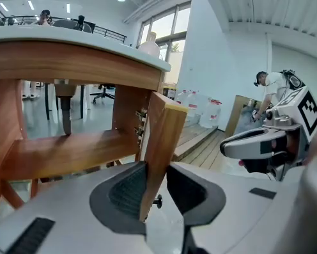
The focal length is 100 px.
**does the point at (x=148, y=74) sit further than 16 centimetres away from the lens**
yes

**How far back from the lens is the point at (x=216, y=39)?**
177.2 centimetres

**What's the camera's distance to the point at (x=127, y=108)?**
47.6 centimetres

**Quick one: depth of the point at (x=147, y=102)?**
35.3 centimetres

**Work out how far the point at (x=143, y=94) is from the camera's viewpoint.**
37.5 centimetres

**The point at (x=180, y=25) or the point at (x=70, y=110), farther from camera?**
the point at (x=180, y=25)

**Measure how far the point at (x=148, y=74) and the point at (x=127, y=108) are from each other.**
25.3 centimetres

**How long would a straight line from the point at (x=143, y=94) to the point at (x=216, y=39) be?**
307.2 centimetres

